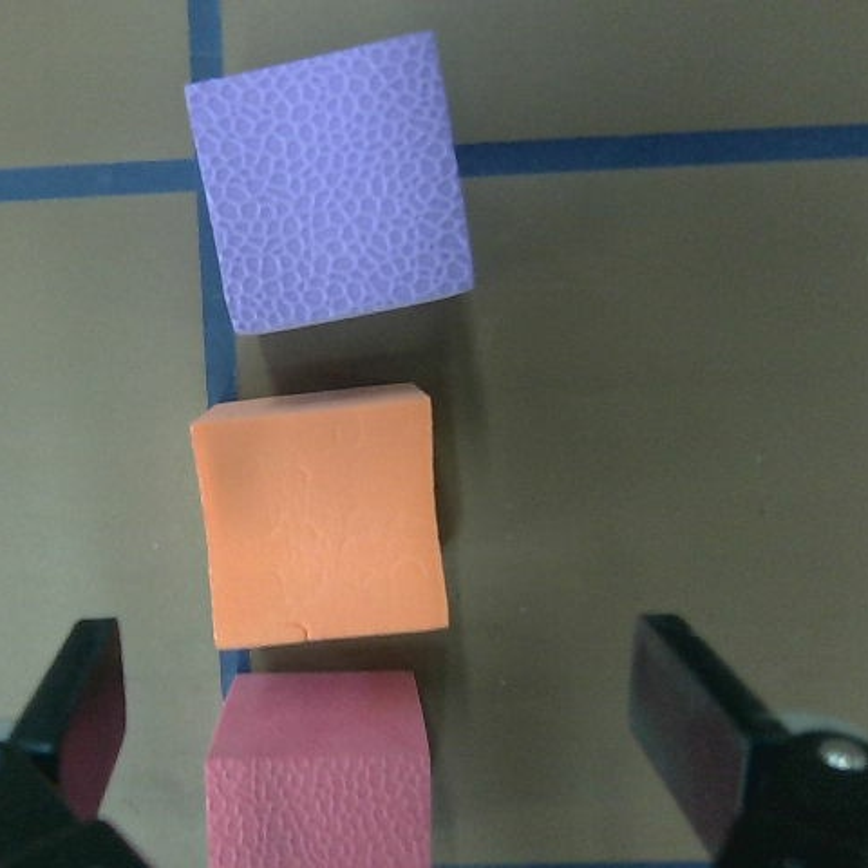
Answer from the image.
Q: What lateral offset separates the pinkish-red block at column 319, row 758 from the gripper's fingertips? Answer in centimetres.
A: 1.2 centimetres left
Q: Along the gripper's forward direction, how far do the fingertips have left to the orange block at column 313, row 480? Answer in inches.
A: 2.2 inches
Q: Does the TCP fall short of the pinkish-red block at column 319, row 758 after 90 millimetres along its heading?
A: no
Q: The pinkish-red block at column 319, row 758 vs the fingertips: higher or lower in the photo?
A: lower
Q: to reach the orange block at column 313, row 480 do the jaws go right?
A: no
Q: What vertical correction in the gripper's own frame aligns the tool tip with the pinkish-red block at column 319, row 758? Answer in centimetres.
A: 6.0 centimetres down
